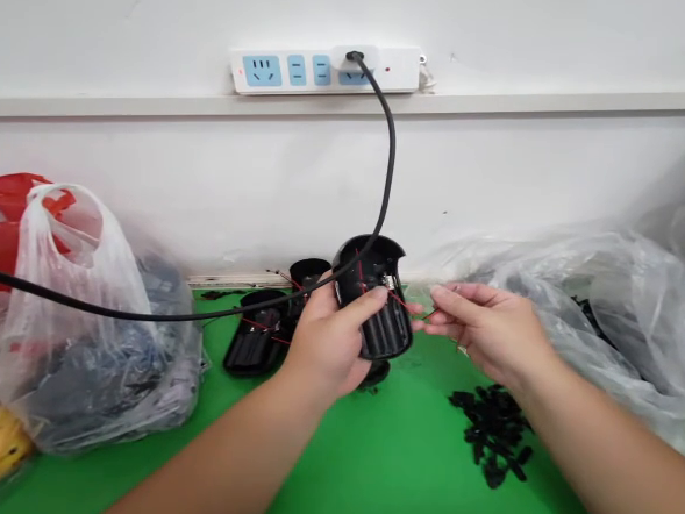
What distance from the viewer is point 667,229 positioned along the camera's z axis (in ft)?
1.49

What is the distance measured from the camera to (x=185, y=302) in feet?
1.54

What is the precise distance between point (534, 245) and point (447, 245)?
122mm

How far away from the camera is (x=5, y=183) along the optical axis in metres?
0.46

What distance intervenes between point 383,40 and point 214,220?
353 mm

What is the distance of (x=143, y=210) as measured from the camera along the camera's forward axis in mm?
510

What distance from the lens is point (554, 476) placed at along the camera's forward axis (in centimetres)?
30.8

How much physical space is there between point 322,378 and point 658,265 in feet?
1.28

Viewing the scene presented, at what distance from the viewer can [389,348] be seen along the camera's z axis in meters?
0.32

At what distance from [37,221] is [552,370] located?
43.8 centimetres

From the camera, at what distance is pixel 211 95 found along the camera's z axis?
14.82 inches

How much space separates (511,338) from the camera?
291 mm

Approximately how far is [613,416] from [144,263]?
486 millimetres

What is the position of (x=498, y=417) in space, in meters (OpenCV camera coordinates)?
(0.151, 0.201, 0.358)

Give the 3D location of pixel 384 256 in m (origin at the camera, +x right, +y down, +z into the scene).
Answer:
(0.038, -0.001, 0.317)

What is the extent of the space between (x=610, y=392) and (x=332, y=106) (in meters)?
0.43

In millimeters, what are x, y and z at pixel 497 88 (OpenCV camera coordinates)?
(167, -240, 361)

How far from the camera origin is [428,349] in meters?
0.44
